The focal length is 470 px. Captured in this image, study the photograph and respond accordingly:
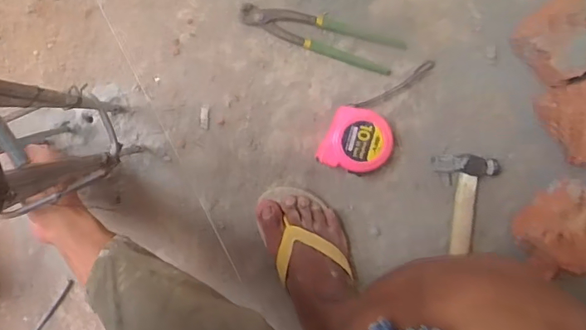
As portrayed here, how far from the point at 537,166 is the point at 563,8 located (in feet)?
0.70

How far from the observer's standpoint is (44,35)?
572 mm

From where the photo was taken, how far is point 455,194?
0.72 m

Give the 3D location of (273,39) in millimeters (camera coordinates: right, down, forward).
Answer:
(-29, -172, 631)

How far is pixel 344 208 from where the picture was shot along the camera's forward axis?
0.70 meters

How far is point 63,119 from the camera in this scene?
58.5 cm

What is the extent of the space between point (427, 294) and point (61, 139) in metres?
0.49

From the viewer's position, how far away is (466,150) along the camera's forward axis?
2.367 feet

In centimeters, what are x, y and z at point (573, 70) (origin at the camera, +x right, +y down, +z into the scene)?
(36.6, -13.0, 69.4)

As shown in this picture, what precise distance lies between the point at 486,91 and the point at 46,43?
2.012 feet

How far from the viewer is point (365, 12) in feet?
2.16

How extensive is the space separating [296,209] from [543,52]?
392mm

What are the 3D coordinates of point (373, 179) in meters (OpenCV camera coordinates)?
(0.110, 0.019, 0.706)

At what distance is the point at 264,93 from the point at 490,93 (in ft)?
1.04

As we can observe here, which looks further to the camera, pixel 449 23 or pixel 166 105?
pixel 449 23

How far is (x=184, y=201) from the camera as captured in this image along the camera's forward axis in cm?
64.2

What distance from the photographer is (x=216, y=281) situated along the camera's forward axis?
0.67m

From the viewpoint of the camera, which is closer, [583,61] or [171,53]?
[171,53]

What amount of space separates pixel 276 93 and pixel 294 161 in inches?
3.90

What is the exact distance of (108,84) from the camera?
59.7cm

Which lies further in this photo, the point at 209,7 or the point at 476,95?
the point at 476,95
